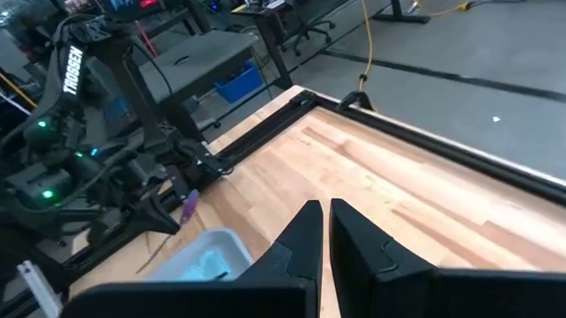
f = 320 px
> how far apart the surface at [220, 258] and the surface at [298, 169]
Around 241 millimeters
> Which is nearer to the camera, would you say: the surface at [466, 40] or the surface at [52, 317]?
The surface at [52, 317]
> I want to know how far the surface at [406, 139] is from the camera.
Around 617 millimeters
> What's the distance between the surface at [312, 55] and the surface at [466, 40]?
Around 1498 millimeters
> what's the gap in depth from the surface at [220, 258] to the surface at [562, 44]
Around 1367 millimeters
> Depth to the surface at [312, 55], please.
Around 3419 millimeters
